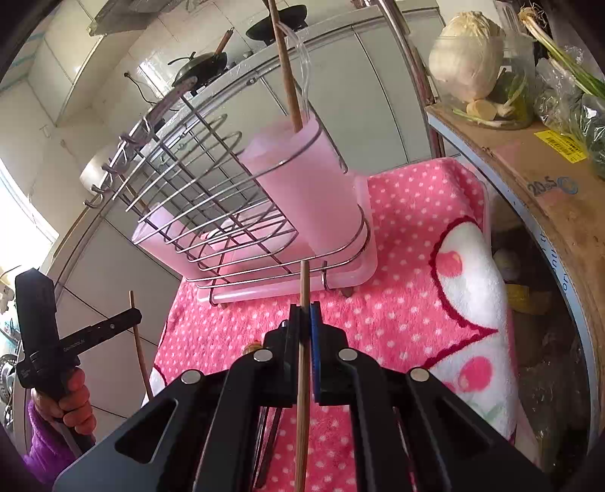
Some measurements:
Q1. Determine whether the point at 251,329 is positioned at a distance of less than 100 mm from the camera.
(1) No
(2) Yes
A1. 1

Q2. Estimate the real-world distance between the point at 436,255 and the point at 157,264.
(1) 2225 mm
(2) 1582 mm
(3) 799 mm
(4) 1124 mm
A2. 4

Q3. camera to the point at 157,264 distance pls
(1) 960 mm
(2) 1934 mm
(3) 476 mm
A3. 1

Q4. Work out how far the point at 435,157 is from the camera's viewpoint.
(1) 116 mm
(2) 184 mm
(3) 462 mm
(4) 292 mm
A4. 3

